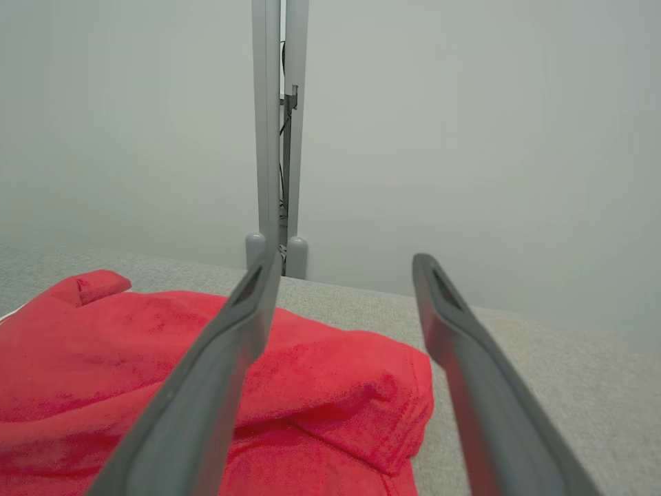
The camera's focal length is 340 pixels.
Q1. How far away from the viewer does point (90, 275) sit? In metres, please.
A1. 0.260 m

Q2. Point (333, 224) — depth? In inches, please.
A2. 24.1 in

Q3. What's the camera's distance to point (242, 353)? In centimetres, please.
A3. 7.9 cm

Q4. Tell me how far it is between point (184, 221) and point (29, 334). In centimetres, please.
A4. 48.5 cm

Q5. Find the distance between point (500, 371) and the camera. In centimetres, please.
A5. 6.7 cm

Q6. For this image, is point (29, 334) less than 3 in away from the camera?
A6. No

